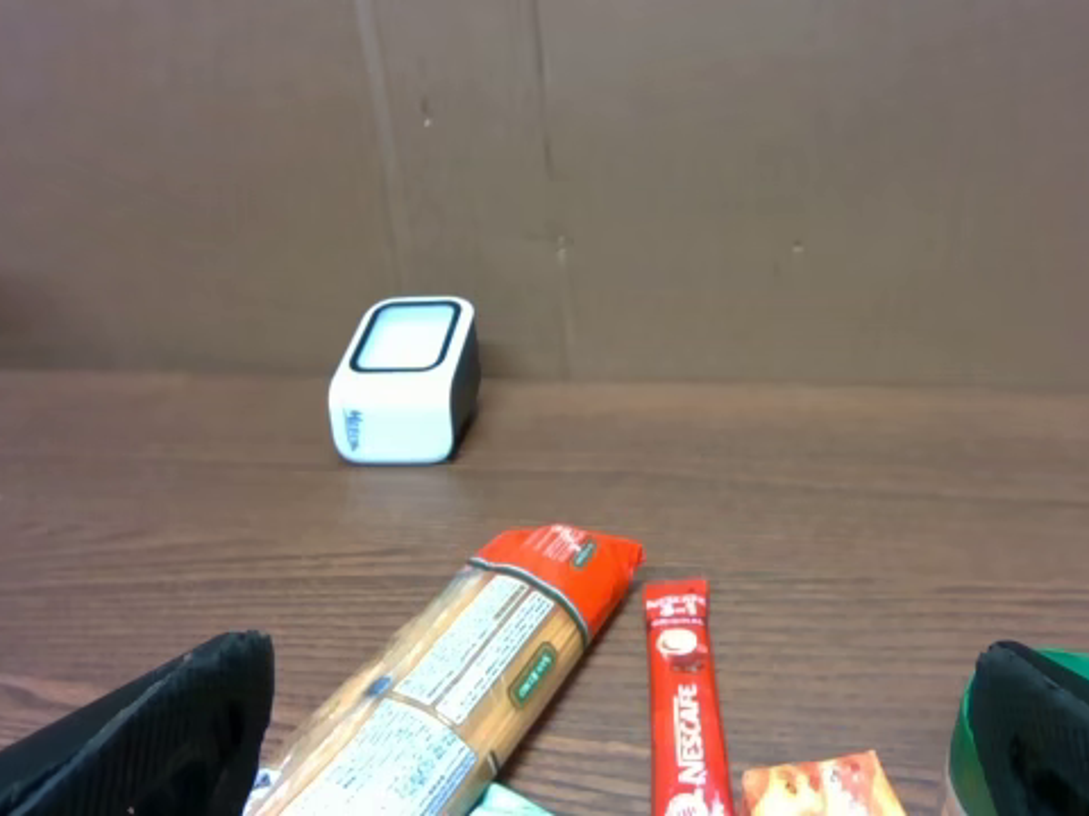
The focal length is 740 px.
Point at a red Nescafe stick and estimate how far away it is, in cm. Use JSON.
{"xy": [690, 762], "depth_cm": 28.2}
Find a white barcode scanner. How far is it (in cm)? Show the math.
Pixel: (409, 372)
Edge pixels: (332, 380), (479, 380)
Apparent span = 479 - 332 = 147 px
True span ≈ 10.7 cm
Depth = focal length · true span / apparent span = 740 · 10.7 / 147 = 53.9 cm
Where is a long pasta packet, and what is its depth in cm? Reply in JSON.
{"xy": [404, 744], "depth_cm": 26.4}
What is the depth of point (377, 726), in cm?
27.2
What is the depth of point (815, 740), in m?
0.298
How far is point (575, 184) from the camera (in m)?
0.588
